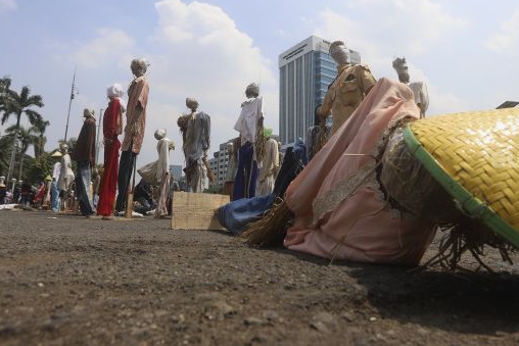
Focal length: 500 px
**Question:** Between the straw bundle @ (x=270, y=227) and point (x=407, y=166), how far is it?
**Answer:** About 65.6 centimetres.

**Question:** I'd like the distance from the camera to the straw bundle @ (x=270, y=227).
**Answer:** I'd say 147.5 centimetres.

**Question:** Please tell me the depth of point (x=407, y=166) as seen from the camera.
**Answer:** 93.0 centimetres, roughly.

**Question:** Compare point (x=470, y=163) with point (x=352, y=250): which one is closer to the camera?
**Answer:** Pretty sure it's point (x=470, y=163).

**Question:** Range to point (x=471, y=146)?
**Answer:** Around 80.4 centimetres.

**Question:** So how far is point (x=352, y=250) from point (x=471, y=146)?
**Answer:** I'd say 47.4 centimetres.

